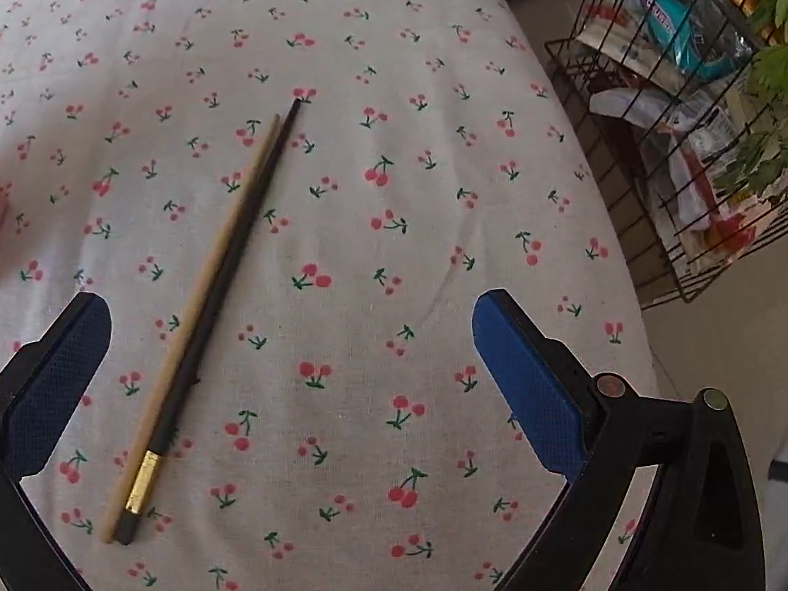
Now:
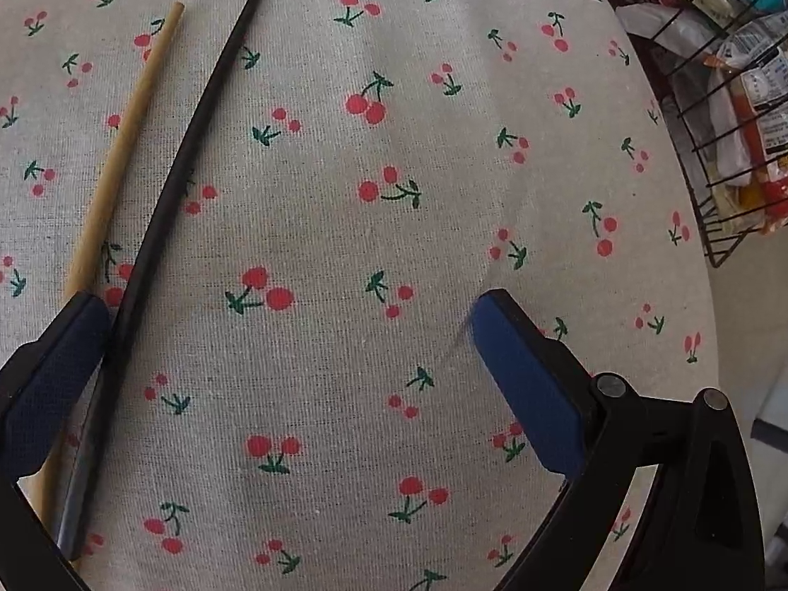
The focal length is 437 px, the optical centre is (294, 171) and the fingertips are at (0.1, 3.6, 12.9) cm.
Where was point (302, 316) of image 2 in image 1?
[335, 292]
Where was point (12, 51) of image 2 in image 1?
[148, 130]
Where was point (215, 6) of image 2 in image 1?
[286, 114]
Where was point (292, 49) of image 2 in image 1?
[334, 142]
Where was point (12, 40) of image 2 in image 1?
[147, 123]
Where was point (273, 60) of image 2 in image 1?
[323, 148]
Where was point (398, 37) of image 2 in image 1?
[399, 133]
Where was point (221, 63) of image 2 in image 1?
[291, 149]
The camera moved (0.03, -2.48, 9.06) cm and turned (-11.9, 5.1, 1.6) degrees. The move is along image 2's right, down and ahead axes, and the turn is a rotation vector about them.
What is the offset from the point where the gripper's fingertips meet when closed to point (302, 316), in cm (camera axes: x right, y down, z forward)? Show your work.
Same point in image 1: (335, 292)
Lens distortion: small
With the camera's turn undone = (335, 292) rotated by (11.9, -5.1, -1.6) degrees = (297, 197)
Shift in y = 197 - 316 = -119 px
Pixels from centre = 197 - 171 = 26 px
Depth = (focal length * move down - pixels from centre * move ahead) / shift = (437 * (-2.48) - 26 * 9.06) / (-119) = (-1083.76 - 235.56) / (-119) = -1319.32 / (-119) = 11.1 cm
Right of the camera = (x - centre x) * depth / focal length = (302 - 294) * 11.1 / 437 = 0.2 cm
Down from the camera = (y - centre y) * depth / focal length = (316 - 171) * 11.1 / 437 = 3.7 cm
Offset = (right, down, depth) - fingertips = (0.2, 3.7, 11.1) - (0.1, 3.6, 12.9) = (0.1, 0.1, -1.8) cm
Between the fingers? yes
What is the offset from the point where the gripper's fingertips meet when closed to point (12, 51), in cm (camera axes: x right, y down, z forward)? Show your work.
Same point in image 1: (148, 130)
Lens distortion: too large to triangulate
Estimated depth ~ 13.7 cm
Right of the camera ~ -10.8 cm
Down from the camera ~ -4.6 cm
Offset = (right, down, depth) - fingertips = (-10.8, -4.6, 13.7) - (0.1, 3.6, 12.9) = (-10.9, -8.2, 0.8) cm
Between the fingers? no
